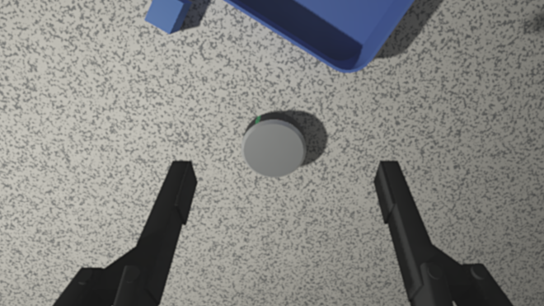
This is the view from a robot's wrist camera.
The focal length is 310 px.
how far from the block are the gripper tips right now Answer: Around 27.0cm, I'd say.
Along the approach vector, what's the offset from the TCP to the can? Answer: Around 17.7cm forward.
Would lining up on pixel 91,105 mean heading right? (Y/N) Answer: N
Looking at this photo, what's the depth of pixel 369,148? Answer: Roughly 43.7cm from the viewpoint.
